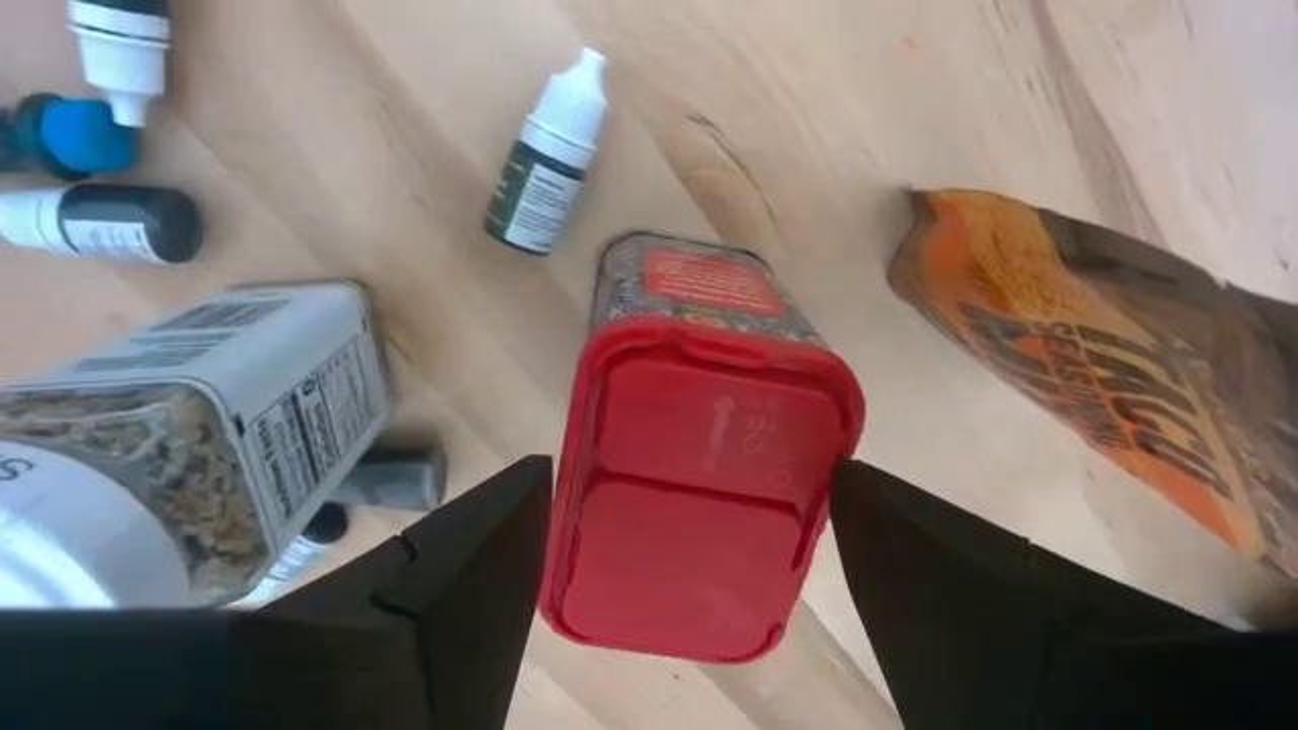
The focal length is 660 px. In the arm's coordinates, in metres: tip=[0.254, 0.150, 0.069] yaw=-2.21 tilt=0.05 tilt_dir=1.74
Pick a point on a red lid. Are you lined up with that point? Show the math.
Red lid: pixel (700, 487)
Spot straight below the gripper: (706, 473)
Error right in the picture ≈ -0.001 m
Error up in the picture ≈ -0.003 m
Picture right, in the arm's axes = (cos(yaw), sin(yaw)) = (cos(-2.21), sin(-2.21)) = (-0.597, -0.803)
Picture up, in the arm's axes = (-sin(yaw), cos(yaw)) = (0.803, -0.597)
Move = error right × picture right + error up × picture up = -0.001 × (-0.597, -0.803) + (-0.003) × (0.803, -0.597) = (-0.002, 0.003) m
New position = tip + move = (0.254, 0.150) + (-0.002, 0.003) = (0.252, 0.153) m
Length of the move = √((-0.002)² + 0.003²) = 0.004 m
Lined up (within 0.02 m)? 0.004 < 0.02, so yes
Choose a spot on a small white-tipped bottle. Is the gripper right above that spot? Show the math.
Small white-tipped bottle: pixel (548, 163)
Spot straight below the gripper: (706, 473)
Error right in the picture ≈ -0.036 m
Error up in the picture ≈ 0.044 m
Picture right, in the arm's axes = (cos(yaw), sin(yaw)) = (cos(-2.21), sin(-2.21)) = (-0.597, -0.803)
Picture up, in the arm's axes = (-sin(yaw), cos(yaw)) = (0.803, -0.597)
Move = error right × picture right + error up × picture up = -0.036 × (-0.597, -0.803) + 0.044 × (0.803, -0.597) = (0.057, 0.003) m
New position = tip + move = (0.254, 0.150) + (0.057, 0.003) = (0.311, 0.153) m
Length of the move = √(0.057² + 0.003²) = 0.057 m
Lined up (within 0.02 m)? 0.057 ≥ 0.02, so no
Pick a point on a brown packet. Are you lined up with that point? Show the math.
Brown packet: pixel (1096, 406)
Spot straight below the gripper: (706, 473)
Error right in the picture ≈ 0.067 m
Error up in the picture ≈ 0.010 m
Picture right, in the arm's axes = (cos(yaw), sin(yaw)) = (cos(-2.21), sin(-2.21)) = (-0.597, -0.803)
Picture up, in the arm's axes = (-sin(yaw), cos(yaw)) = (0.803, -0.597)
Move = error right × picture right + error up × picture up = 0.067 × (-0.597, -0.803) + 0.010 × (0.803, -0.597) = (-0.032, -0.060) m
New position = tip + move = (0.254, 0.150) + (-0.032, -0.060) = (0.222, 0.090) m
Length of the move = √((-0.032)² + (-0.060)²) = 0.068 m
Lined up (within 0.02 m)? 0.068 ≥ 0.02, so no
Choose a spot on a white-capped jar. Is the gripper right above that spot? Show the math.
White-capped jar: pixel (183, 447)
Spot straight below the gripper: (706, 473)
Error right in the picture ≈ -0.089 m
Error up in the picture ≈ 0.004 m
Picture right, in the arm's axes = (cos(yaw), sin(yaw)) = (cos(-2.21), sin(-2.21)) = (-0.597, -0.803)
Picture up, in the arm's axes = (-sin(yaw), cos(yaw)) = (0.803, -0.597)
Move = error right × picture right + error up × picture up = -0.089 × (-0.597, -0.803) + 0.004 × (0.803, -0.597) = (0.056, 0.069) m
New position = tip + move = (0.254, 0.150) + (0.056, 0.069) = (0.310, 0.219) m
Length of the move = √(0.056² + 0.069²) = 0.089 m
Lined up (within 0.02 m)? 0.089 ≥ 0.02, so no
